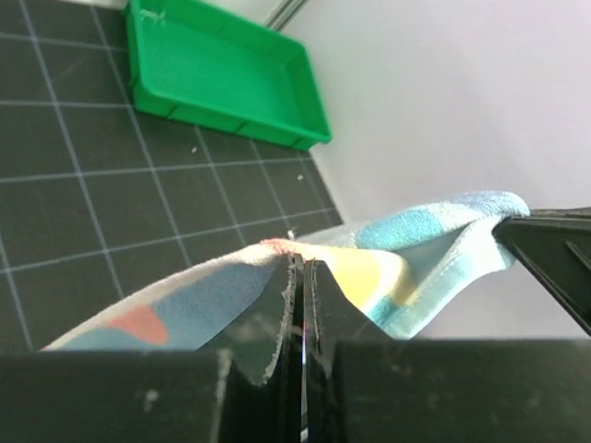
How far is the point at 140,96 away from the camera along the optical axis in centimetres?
71.7

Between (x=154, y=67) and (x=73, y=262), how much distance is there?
0.367 metres

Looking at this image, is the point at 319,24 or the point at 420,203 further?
the point at 319,24

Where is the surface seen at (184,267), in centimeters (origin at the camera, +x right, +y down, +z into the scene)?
(-14.9, 6.2, 67.5)

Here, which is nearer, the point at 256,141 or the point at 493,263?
the point at 493,263

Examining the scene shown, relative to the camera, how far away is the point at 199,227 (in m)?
0.720

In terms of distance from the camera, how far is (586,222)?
0.812 ft

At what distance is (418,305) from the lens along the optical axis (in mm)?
246

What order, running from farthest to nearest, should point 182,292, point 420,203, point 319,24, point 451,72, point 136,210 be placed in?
point 319,24
point 420,203
point 451,72
point 136,210
point 182,292

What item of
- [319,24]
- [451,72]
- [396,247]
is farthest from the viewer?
[319,24]

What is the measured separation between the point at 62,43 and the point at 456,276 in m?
0.681

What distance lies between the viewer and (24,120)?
623 millimetres

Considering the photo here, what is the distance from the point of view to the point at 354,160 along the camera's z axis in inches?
38.45

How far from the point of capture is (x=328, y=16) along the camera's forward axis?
38.12 inches

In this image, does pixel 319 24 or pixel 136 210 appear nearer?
pixel 136 210

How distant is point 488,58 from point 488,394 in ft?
2.762

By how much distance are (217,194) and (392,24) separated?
445 millimetres

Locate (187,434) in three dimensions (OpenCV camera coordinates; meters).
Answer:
(-0.007, 0.013, 0.031)

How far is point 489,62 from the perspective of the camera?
77.0cm

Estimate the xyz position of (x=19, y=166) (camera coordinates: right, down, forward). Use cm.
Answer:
(-32.6, -6.5, 59.3)

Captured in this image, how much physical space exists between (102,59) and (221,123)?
0.199 m

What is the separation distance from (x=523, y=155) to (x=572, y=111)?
95mm

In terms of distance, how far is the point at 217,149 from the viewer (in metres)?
0.811
